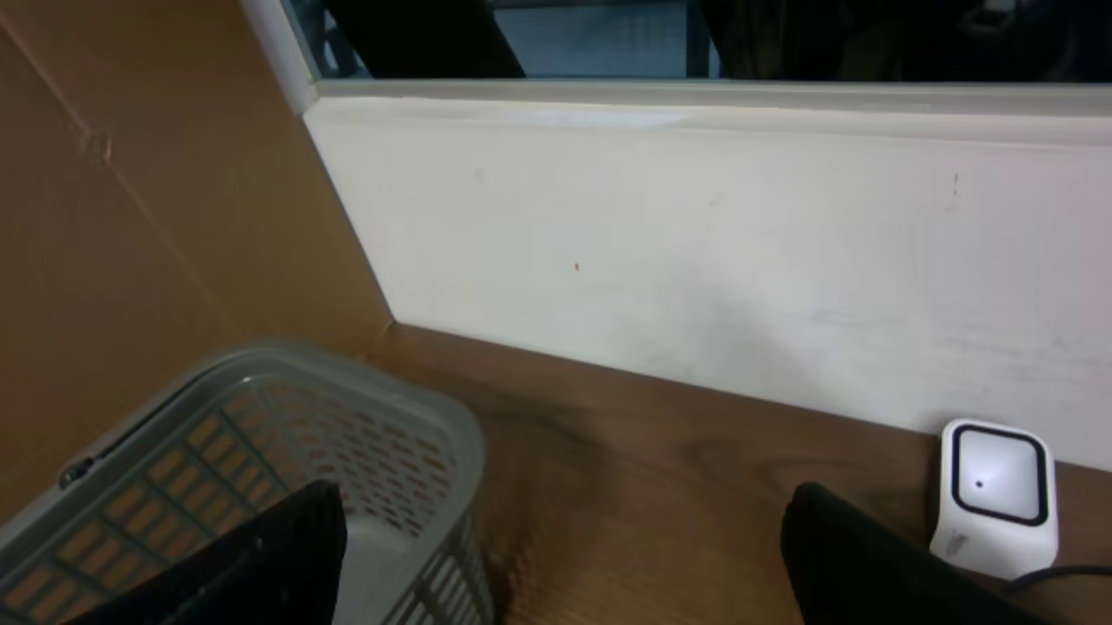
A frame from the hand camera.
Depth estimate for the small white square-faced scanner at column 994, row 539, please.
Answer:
49.6 centimetres.
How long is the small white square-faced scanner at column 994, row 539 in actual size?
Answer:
13.9 centimetres.
